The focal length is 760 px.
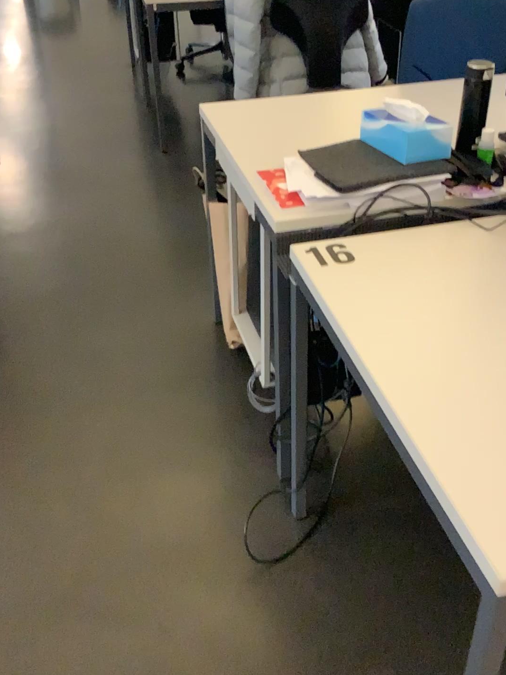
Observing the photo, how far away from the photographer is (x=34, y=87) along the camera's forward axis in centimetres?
481

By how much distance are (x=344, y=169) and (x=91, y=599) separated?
1.07 metres

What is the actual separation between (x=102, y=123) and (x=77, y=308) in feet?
6.37

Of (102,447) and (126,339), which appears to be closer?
(102,447)

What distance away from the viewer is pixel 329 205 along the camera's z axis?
1.54 metres

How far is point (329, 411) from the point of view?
1.89 m

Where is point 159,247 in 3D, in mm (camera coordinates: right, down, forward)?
(-371, -356, 3021)

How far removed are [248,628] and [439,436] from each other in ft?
2.67

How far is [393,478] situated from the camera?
1.92 metres

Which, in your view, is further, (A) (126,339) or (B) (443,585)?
(A) (126,339)

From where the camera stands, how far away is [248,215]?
5.58 ft

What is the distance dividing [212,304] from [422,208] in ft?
3.96

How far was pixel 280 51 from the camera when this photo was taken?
343cm

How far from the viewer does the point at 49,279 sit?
284cm

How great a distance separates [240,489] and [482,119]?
1.07 m

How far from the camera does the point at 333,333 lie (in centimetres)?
122

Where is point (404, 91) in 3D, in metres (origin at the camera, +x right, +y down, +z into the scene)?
(0.43, -0.70, 2.14)

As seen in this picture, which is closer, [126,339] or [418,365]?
[418,365]

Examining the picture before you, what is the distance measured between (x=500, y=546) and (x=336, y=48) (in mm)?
2842

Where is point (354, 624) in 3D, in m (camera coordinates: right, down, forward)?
(0.21, 0.60, 1.60)

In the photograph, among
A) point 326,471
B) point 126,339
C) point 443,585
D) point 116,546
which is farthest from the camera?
point 126,339

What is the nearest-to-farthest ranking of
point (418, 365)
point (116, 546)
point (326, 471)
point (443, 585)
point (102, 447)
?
1. point (418, 365)
2. point (443, 585)
3. point (116, 546)
4. point (326, 471)
5. point (102, 447)

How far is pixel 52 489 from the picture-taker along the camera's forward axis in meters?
1.95
